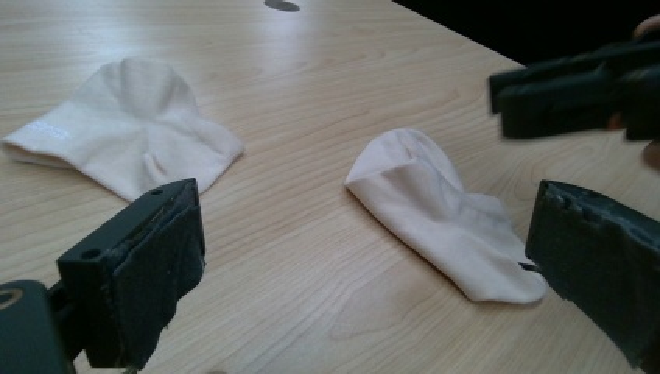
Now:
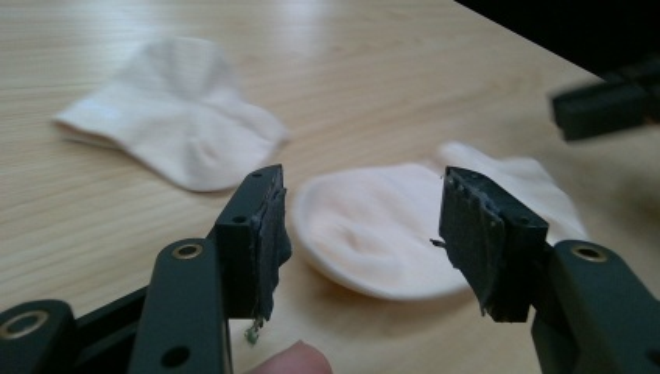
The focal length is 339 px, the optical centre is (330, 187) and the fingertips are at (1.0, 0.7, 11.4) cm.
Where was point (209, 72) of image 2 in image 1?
[164, 90]
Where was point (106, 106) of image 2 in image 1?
[57, 127]
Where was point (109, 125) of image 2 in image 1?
[59, 145]
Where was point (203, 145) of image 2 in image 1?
[154, 161]
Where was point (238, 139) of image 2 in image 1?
[193, 154]
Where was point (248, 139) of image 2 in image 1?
[203, 154]
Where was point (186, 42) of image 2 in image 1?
[140, 63]
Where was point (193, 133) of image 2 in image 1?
[145, 150]
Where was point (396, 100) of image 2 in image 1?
[356, 111]
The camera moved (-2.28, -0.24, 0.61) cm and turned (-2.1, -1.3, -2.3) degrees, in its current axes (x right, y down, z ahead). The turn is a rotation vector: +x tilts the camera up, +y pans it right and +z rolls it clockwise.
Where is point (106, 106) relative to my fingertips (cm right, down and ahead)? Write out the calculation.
In image 1: (57, 127)
Lens distortion: small
Without the rotation = (57, 127) rotated by (2.1, 1.3, 2.3) degrees = (70, 105)
Parallax in x = 70 - 106 = -36 px
Pixels from centre = 70 - 330 = -260 px
Depth = (focal length * move right - pixels from centre * move ahead) / parallax = (339 * (-2.28) - (-260) * 0.61) / (-36) = (-772.92 - (-158.6)) / (-36) = -614.32 / (-36) = 17.1 cm
Right of the camera = (x - centre x) * depth / focal length = (106 - 330) * 17.1 / 339 = -11.3 cm
Down from the camera = (y - centre y) * depth / focal length = (106 - 187) * 17.1 / 339 = -4.1 cm
Offset = (right, down, depth) - fingertips = (-11.3, -4.1, 17.1) - (1.0, 0.7, 11.4) = (-12.3, -4.8, 5.7) cm
Between the fingers? no
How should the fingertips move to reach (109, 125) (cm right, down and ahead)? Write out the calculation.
In image 1: (59, 145)
Lens distortion: small
Without the rotation = (59, 145) rotated by (2.1, 1.3, 2.3) degrees = (72, 123)
Parallax in x = 72 - 109 = -37 px
Pixels from centre = 72 - 330 = -258 px
Depth = (focal length * move right - pixels from centre * move ahead) / parallax = (339 * (-2.28) - (-258) * 0.61) / (-37) = (-772.92 - (-157.38)) / (-37) = -615.54 / (-37) = 16.6 cm
Right of the camera = (x - centre x) * depth / focal length = (109 - 330) * 16.6 / 339 = -10.8 cm
Down from the camera = (y - centre y) * depth / focal length = (125 - 187) * 16.6 / 339 = -3.0 cm
Offset = (right, down, depth) - fingertips = (-10.8, -3.0, 16.6) - (1.0, 0.7, 11.4) = (-11.8, -3.7, 5.2) cm
Between the fingers? no
